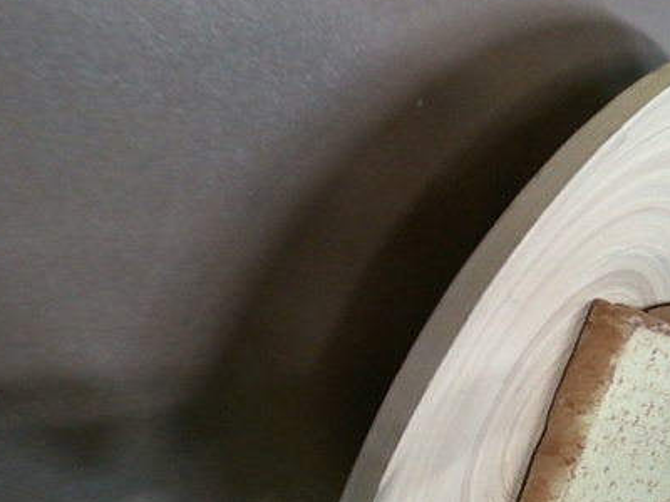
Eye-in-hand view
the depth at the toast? 24.4 cm.
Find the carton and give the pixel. I don't see any carton in this image.
